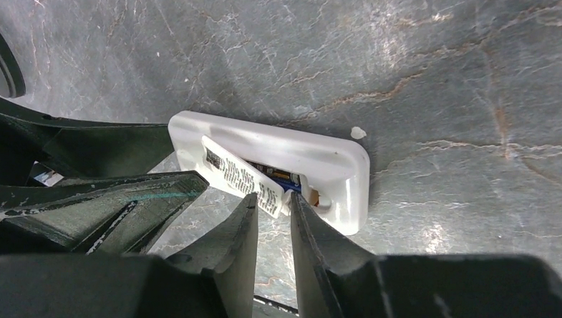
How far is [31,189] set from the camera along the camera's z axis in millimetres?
132

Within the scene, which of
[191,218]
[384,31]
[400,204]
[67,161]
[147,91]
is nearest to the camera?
[384,31]

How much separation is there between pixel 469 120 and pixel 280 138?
0.079 meters

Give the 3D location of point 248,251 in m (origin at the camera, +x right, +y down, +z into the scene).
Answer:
(-0.010, 0.028, 0.094)

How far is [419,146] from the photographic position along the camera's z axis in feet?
0.421

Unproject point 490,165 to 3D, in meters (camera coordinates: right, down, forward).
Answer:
(0.079, 0.002, 0.116)

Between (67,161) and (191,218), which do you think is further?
(191,218)

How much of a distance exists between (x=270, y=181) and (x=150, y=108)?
0.428 ft

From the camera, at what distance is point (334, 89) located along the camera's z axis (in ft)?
0.452

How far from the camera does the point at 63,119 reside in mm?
190

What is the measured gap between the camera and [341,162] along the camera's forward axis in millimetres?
138

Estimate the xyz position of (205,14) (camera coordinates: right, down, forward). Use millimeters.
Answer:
(-39, -74, 158)

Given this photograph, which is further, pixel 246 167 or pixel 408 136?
pixel 246 167

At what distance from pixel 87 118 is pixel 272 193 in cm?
25.2

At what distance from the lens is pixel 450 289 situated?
0.104 feet

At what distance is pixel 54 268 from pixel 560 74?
12.9 cm

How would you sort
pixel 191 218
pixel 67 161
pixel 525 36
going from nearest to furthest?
pixel 525 36 → pixel 67 161 → pixel 191 218

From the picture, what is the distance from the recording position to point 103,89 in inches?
10.24

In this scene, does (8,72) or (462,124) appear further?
(8,72)

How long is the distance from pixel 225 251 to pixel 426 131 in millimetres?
91

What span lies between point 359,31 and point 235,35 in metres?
0.064

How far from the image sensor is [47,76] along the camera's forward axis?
12.46 inches

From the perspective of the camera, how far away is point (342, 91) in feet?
0.446
